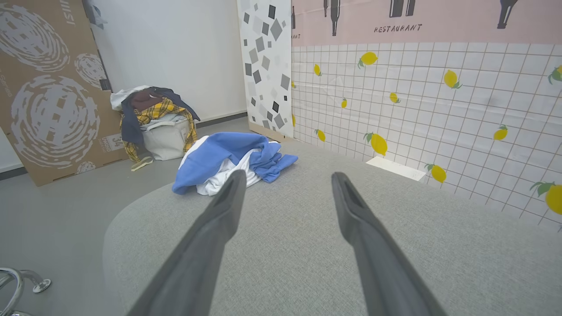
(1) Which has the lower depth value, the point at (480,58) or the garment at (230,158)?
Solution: The garment at (230,158) is closest.
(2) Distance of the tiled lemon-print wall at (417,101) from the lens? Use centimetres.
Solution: 81.5 centimetres, roughly.
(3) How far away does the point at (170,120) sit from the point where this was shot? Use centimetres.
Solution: It's 132.4 centimetres away.
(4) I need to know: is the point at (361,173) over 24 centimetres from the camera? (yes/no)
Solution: Yes
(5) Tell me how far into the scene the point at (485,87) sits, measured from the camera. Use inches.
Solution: Roughly 25.7 inches.
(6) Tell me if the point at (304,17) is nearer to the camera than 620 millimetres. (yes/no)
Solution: No
